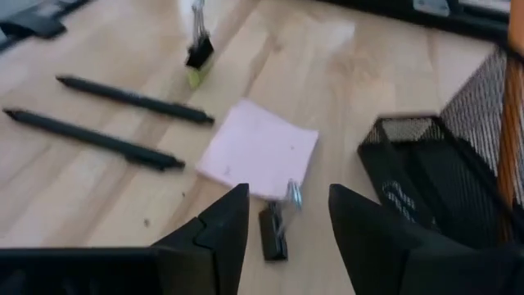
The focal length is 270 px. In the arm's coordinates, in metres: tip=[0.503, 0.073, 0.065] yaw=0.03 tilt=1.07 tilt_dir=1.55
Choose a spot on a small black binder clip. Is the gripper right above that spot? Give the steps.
Small black binder clip: pixel (273, 222)
Spot straight below the gripper: (271, 244)
Offset right in the picture ≈ 0.001 m
Offset up in the picture ≈ 0.013 m
Picture right, in the arm's axes = (cos(yaw), sin(yaw)) = (cos(0.03), sin(0.03)) = (1.000, 0.030)
Picture up, in the arm's axes = (-sin(yaw), cos(yaw)) = (-0.030, 1.000)
Move = offset right · picture right + offset up · picture up = 0.001 · (1.000, 0.030) + 0.013 · (-0.030, 1.000) = (0.001, 0.013) m
Target = tip + move = (0.503, 0.073) + (0.001, 0.013) = (0.504, 0.086) m
Distance to move = √(0.001² + 0.013²) = 0.013 m
Lined up (within 0.02 m)? 0.013 < 0.02, so yes
